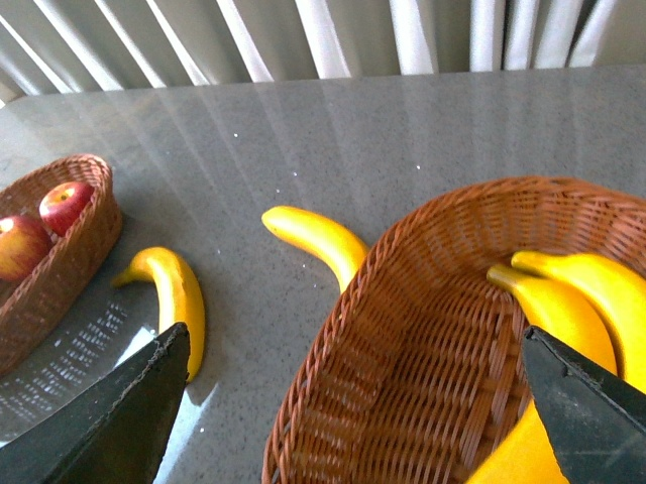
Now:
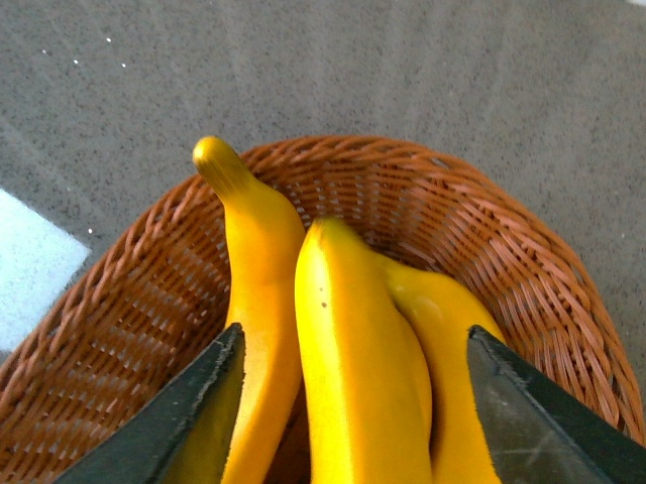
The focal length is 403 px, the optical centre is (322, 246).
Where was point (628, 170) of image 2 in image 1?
out of view
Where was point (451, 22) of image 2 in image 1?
[529, 109]
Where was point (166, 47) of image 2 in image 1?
[332, 171]
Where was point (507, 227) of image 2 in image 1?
[621, 210]
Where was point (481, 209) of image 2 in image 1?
[597, 203]
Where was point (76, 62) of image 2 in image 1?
[277, 191]
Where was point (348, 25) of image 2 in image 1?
[453, 129]
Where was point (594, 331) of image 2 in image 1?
out of view
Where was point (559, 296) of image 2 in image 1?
out of view
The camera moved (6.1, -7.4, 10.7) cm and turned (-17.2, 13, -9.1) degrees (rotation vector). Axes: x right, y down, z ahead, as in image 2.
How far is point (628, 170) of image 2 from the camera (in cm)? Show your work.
In image 1: out of view, so can't triangulate
Depth by eye ≈ 28.1 cm
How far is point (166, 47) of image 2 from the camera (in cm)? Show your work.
In image 1: (332, 171)
Lens distortion: small
With the camera's turn undone = (332, 171) rotated by (17.2, -13, 9.1) degrees = (259, 26)
Parallax in x = 259 - 166 = 93 px
Pixels from centre = 259 - 322 = -63 px
Depth = (focal length · move right - pixels from centre · move ahead) / parallax = (403 · 6.1 - (-63) · 10.7) / 93 = (2458.3 - (-674.1)) / 93 = 3132.4 / 93 = 33.7 cm
